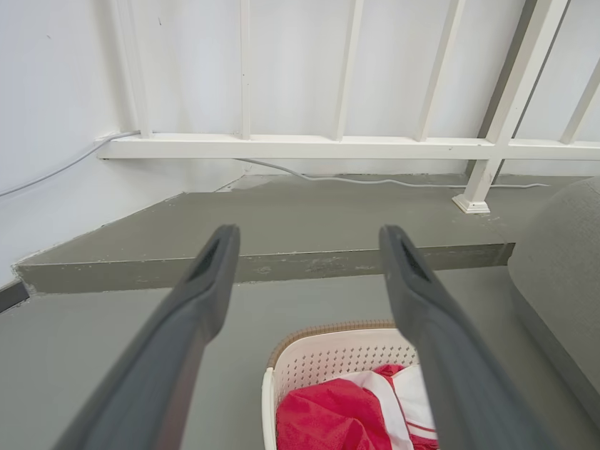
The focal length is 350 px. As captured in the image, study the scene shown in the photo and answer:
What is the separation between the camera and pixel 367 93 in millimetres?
946

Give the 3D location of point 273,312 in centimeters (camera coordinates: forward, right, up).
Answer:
(68.4, -5.2, -17.1)

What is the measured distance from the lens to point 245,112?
0.671 metres

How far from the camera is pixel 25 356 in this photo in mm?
566

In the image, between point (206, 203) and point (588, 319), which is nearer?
point (588, 319)

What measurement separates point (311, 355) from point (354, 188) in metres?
0.550

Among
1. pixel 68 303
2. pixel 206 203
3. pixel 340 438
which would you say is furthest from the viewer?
pixel 206 203

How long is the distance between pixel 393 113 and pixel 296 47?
33.5cm

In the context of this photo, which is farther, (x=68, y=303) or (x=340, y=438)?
(x=68, y=303)

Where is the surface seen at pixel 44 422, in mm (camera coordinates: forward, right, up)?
(489, -369, -286)

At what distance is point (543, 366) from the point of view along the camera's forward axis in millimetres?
619

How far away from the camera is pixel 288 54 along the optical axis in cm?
85.1

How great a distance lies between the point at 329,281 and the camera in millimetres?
762

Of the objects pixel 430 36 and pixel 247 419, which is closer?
pixel 247 419

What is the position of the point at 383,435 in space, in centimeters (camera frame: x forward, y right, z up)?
(46.3, 11.0, -27.9)

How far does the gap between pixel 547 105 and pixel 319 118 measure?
64.6 cm

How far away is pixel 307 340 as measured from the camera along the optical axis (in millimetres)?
486

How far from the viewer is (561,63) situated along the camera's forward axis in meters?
0.894

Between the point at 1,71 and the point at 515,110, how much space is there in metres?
0.957

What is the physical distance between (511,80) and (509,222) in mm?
345

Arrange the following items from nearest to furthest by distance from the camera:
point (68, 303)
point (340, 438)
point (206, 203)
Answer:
point (340, 438) < point (68, 303) < point (206, 203)

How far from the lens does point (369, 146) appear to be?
0.743m

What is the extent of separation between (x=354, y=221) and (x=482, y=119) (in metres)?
0.577
